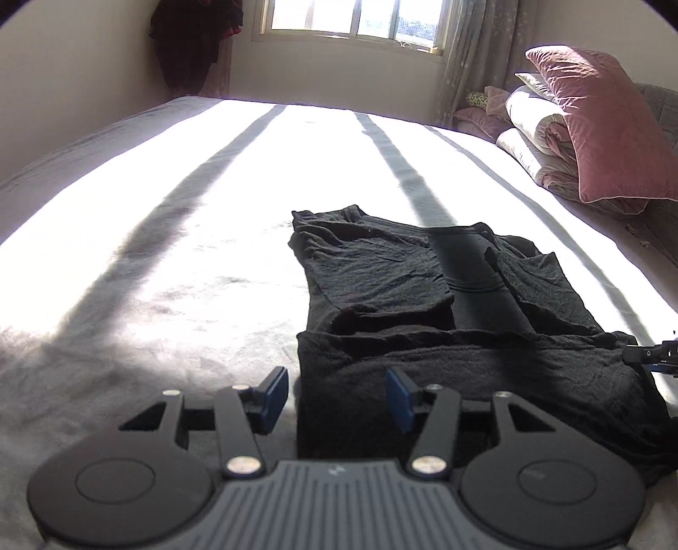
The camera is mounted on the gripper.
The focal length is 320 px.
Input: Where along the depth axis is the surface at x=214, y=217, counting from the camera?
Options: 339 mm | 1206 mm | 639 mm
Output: 339 mm
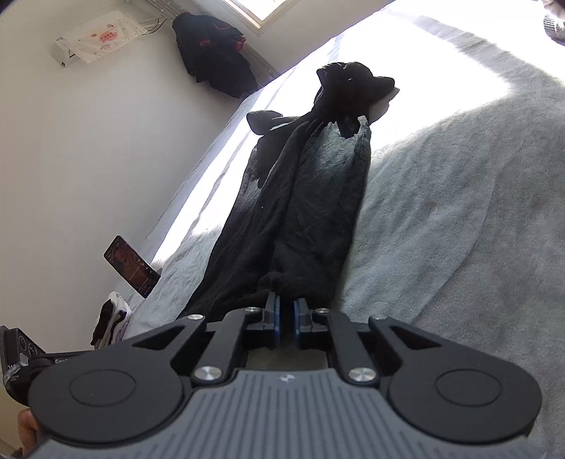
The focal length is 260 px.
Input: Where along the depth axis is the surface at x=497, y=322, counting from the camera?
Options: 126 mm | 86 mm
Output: 86 mm
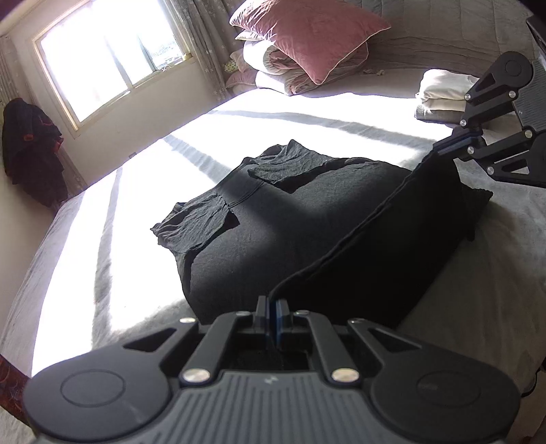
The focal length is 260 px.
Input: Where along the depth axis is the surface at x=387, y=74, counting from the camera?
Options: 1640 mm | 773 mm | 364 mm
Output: 773 mm
